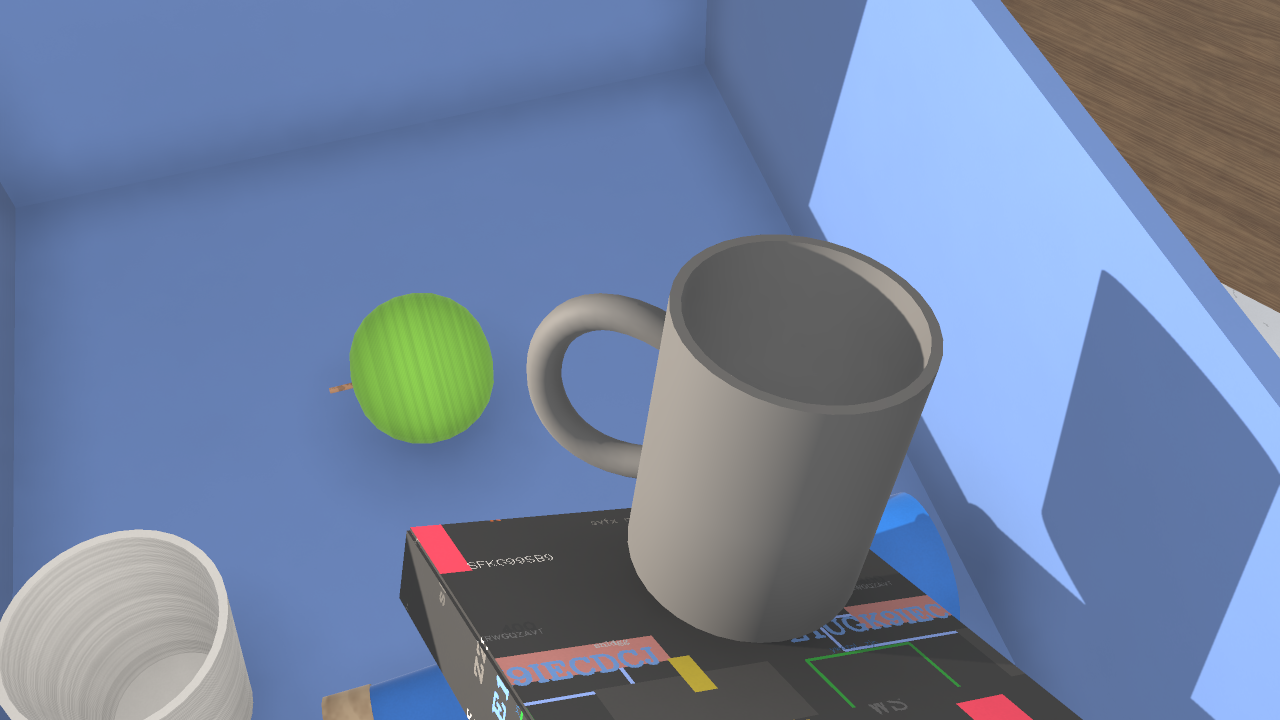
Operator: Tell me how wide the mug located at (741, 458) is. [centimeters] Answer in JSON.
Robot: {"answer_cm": 10.3}
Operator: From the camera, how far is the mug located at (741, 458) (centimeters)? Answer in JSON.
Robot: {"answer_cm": 29.5}
